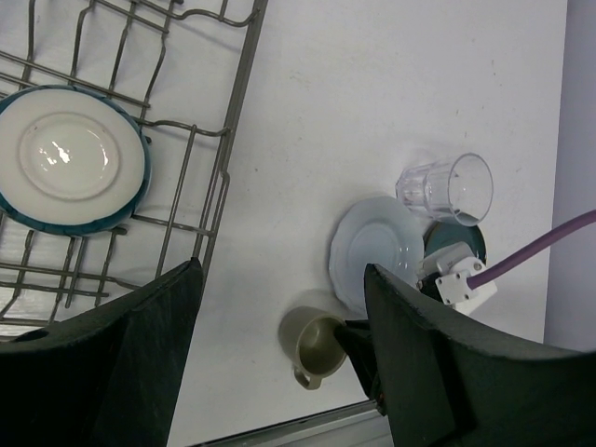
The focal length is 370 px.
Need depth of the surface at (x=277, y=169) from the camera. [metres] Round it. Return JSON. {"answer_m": 0.39}
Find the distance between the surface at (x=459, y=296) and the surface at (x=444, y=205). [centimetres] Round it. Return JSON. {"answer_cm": 19}
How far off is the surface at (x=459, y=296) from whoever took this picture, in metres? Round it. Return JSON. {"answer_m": 0.25}
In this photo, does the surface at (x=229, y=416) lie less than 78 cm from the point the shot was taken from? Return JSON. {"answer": true}
